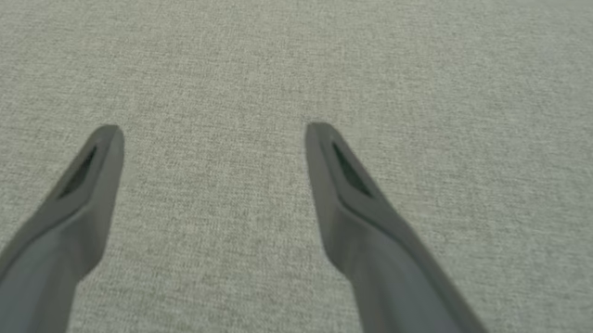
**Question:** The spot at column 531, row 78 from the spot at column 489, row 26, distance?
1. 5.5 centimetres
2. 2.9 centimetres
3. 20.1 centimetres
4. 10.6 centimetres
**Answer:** 1

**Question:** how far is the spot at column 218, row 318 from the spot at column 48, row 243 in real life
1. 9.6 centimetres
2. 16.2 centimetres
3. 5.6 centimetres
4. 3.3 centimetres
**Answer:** 1

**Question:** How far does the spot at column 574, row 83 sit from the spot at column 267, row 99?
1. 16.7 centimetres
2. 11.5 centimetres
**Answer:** 1

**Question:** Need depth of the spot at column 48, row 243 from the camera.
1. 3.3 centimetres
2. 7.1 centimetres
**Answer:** 2

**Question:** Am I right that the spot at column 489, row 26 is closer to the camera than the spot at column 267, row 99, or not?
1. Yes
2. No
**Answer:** 2

